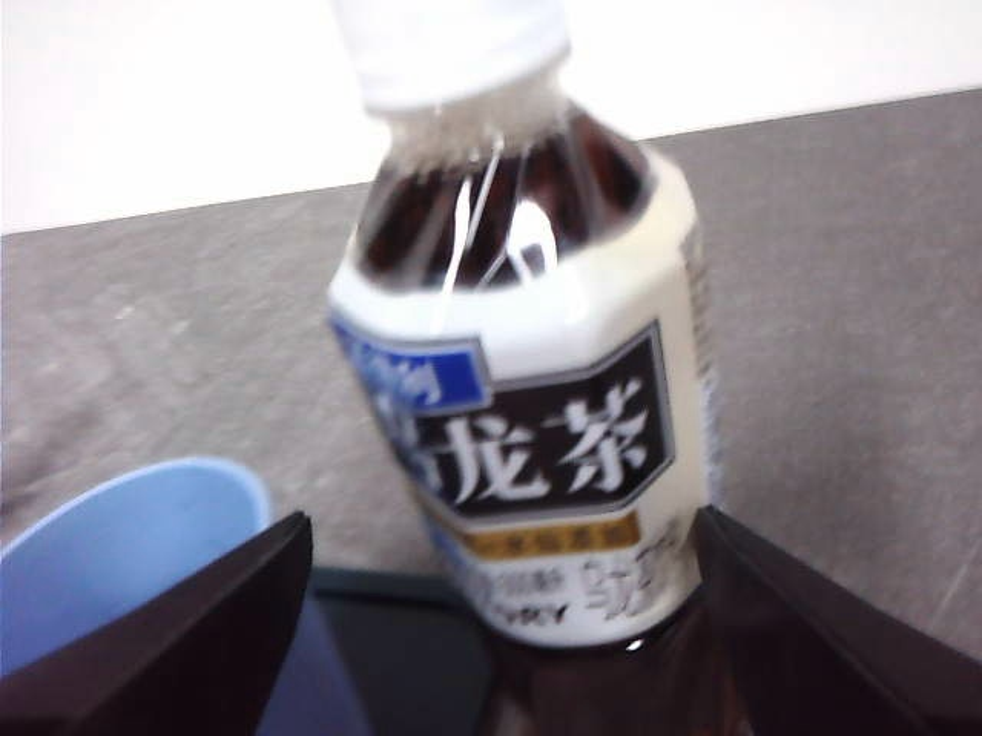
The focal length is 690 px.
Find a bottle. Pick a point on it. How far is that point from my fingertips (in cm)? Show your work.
Where the fingertips would meet: pixel (508, 531), depth ≈ 12.3 cm
Bottle: pixel (516, 295), depth ≈ 9.0 cm
Forward = object depth - fingertip depth = 9.0 - 12.3 = -3.3 cm
Right of the fingertips ≈ 0.1 cm
Down from the fingertips ≈ -3.9 cm
Total distance = √(forward² + right² + down²) = √((-3.3)² + 0.1² + (-3.9)²) = 5.1 cm
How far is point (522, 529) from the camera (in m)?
0.12
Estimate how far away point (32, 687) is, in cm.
7.0
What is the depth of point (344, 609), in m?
0.26
